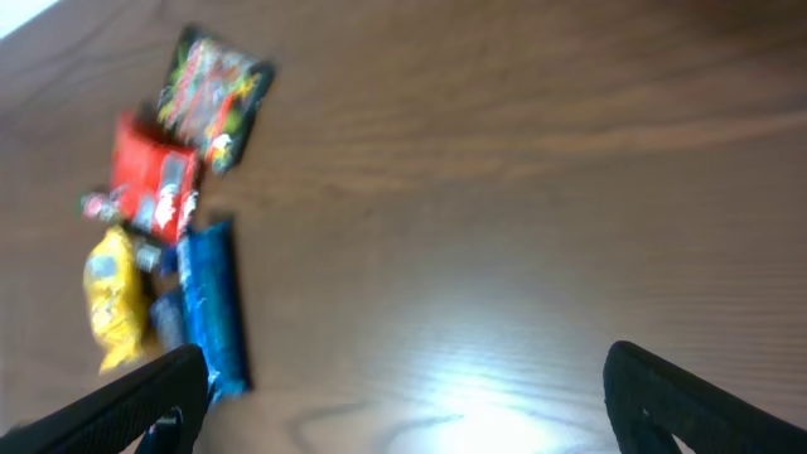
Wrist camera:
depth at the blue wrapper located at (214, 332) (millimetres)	400
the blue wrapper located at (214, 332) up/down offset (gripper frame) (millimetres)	191 down
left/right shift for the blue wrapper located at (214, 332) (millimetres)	183 to the left
